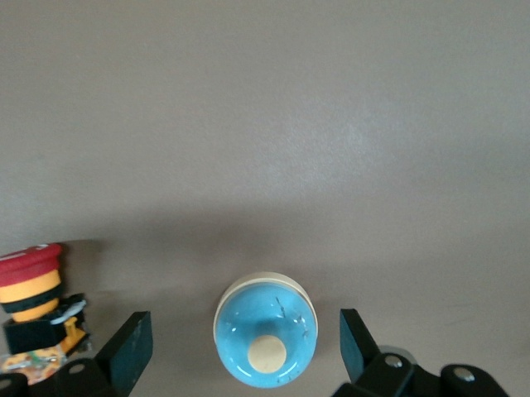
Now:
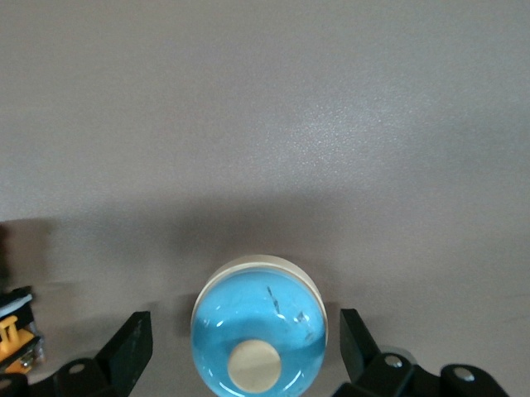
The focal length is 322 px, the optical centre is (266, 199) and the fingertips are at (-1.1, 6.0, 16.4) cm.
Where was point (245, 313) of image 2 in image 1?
[259, 317]
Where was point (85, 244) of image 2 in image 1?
[127, 258]
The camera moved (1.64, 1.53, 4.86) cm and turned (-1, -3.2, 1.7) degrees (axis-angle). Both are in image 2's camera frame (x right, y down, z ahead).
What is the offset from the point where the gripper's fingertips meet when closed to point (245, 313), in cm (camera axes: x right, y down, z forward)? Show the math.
Same point in image 1: (259, 317)
Lens distortion: small
With the camera's turn undone = (259, 317) rotated by (1, 3.2, -1.7) degrees = (280, 311)
Shift in x = 280 - 245 = 35 px
Pixels from centre = 280 - 266 = 14 px
Depth = (focal length × move right - pixels from centre × move ahead) / shift = (322 × 1.64 - 14 × 4.86) / 35 = (528.08 - 68.04) / 35 = 460.04 / 35 = 13.1 cm
Right of the camera = (x - centre x) × depth / focal length = (245 - 266) × 13.1 / 322 = -0.9 cm
Down from the camera = (y - centre y) × depth / focal length = (313 - 199) × 13.1 / 322 = 4.6 cm
From the fingertips = (right, down, depth) - fingertips = (-0.9, 4.6, 13.1) - (-1.1, 6.0, 16.4) = (0.2, -1.4, -3.3) cm
Would closing now pinch that exact spot? maybe
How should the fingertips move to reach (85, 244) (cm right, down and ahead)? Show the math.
Same point in image 1: (127, 258)
Lens distortion: small
With the camera's turn undone = (127, 258) rotated by (1, 3.2, -1.7) degrees = (150, 255)
Shift in x = 150 - 85 = 65 px
Pixels from centre = 150 - 266 = -116 px
Depth = (focal length × move right - pixels from centre × move ahead) / shift = (322 × 1.64 - (-116) × 4.86) / 65 = (528.08 - (-563.76)) / 65 = 1091.84 / 65 = 16.8 cm
Right of the camera ≈ -9.6 cm
Down from the camera ≈ 2.4 cm
From the fingertips = (right, down, depth) - fingertips = (-9.6, 2.4, 16.8) - (-1.1, 6.0, 16.4) = (-8.5, -3.6, 0.4) cm
Would closing now pinch that exact spot? no
